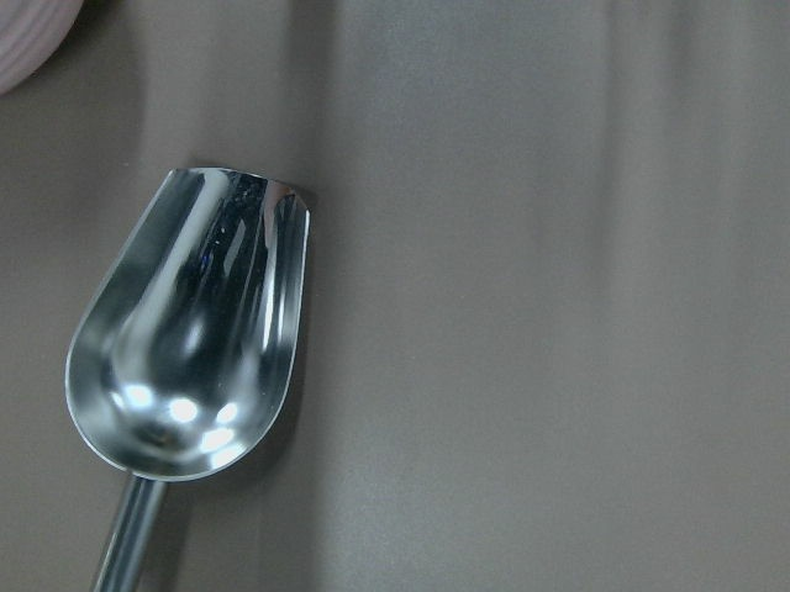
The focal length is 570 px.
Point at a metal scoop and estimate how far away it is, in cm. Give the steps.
Pixel: (184, 344)
Endpoints: (78, 327), (267, 430)
Apparent size = sqrt((267 - 78)**2 + (430 - 327)**2) = 215 px
Physical size ~ 9.6 cm
Distance from the camera = focal length * physical size / apparent size = 570 * 9.6 / 215 = 25.5 cm
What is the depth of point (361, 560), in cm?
29.3
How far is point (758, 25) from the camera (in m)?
0.291
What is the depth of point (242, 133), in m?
0.289
